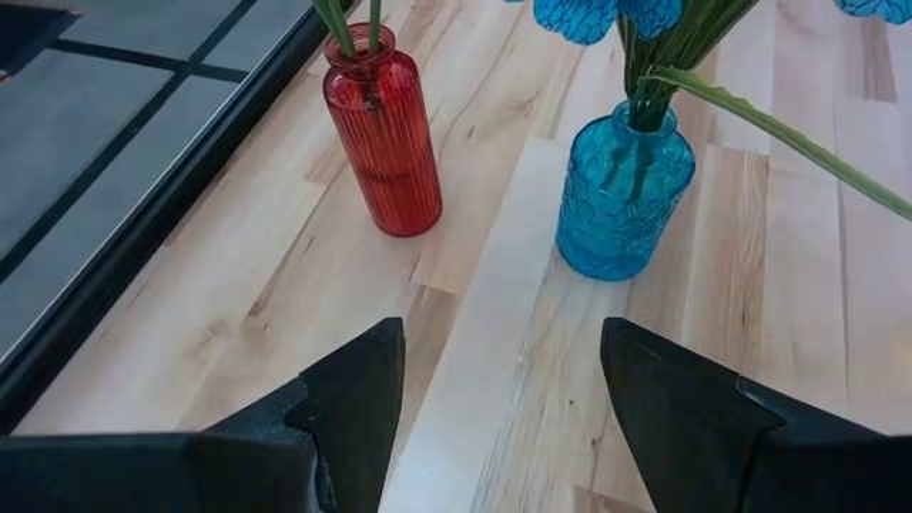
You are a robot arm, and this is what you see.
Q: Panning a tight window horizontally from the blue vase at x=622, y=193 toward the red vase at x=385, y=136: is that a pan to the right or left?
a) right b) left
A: b) left
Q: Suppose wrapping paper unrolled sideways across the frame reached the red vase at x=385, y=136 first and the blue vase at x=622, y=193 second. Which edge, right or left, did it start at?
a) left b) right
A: a) left
